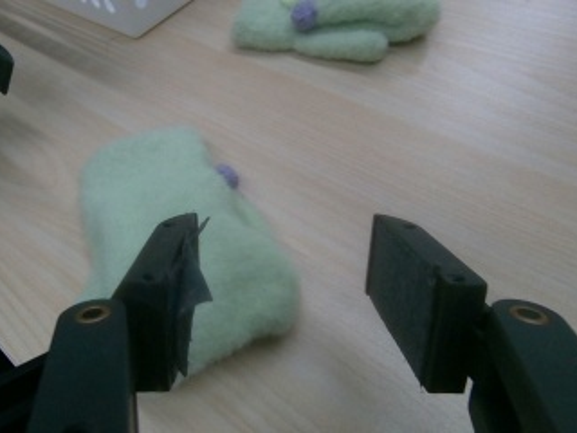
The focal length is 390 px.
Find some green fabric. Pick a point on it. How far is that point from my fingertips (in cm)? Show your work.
Where the fingertips would meet: at (279, 239), depth ≈ 11.2 cm
Green fabric: at (361, 24), depth ≈ 21.5 cm
Ahead = object depth − fingertip depth = 21.5 − 11.2 = 10.3 cm
Right of the fingertips ≈ 5.4 cm
Down from the fingertips ≈ -11.2 cm
Straight-line distance = √(ahead² + right² + down²) = √(10.3² + 5.4² + (-11.2)²) = 16.1 cm
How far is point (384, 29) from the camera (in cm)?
21.4
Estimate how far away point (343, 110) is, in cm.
20.1
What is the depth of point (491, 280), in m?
0.142
